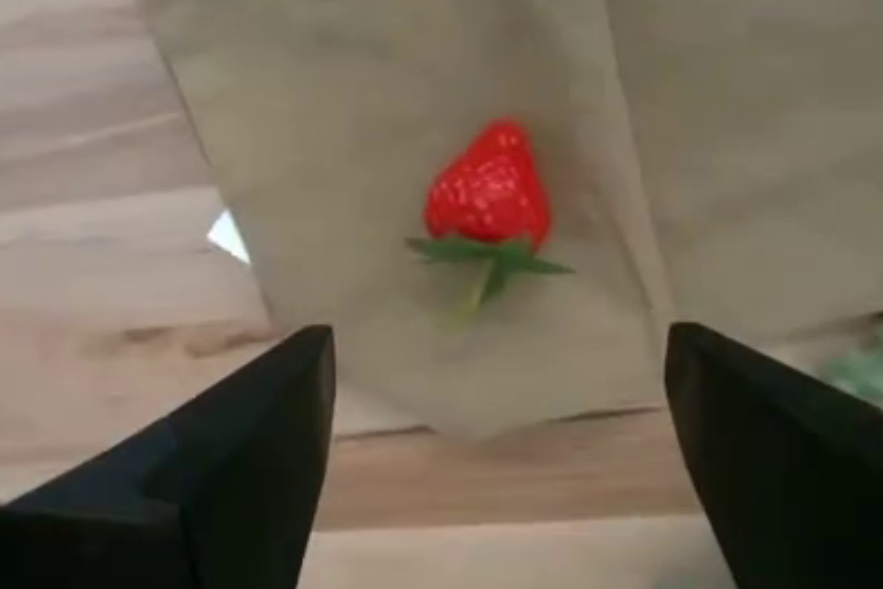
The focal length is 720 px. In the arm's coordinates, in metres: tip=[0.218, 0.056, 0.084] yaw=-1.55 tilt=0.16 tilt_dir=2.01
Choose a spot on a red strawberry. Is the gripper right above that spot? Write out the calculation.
Red strawberry: pixel (490, 194)
Where the gripper would land: (530, 176)
Offset right in the picture ≈ -0.009 m
Offset up in the picture ≈ -0.003 m
Picture right, in the arm's axes = (cos(yaw), sin(yaw)) = (cos(-1.55), sin(-1.55)) = (0.021, -1.000)
Picture up, in the arm's axes = (-sin(yaw), cos(yaw)) = (1.000, 0.021)
Move = offset right × picture right + offset up × picture up = -0.009 × (0.021, -1.000) + (-0.003) × (1.000, 0.021) = (-0.003, 0.009) m
Target = tip + move = (0.218, 0.056) + (-0.003, 0.009) = (0.215, 0.065) m
Distance to move = √((-0.003)² + 0.009²) = 0.009 m
Lined up (within 0.02 m)? 0.009 < 0.02, so yes
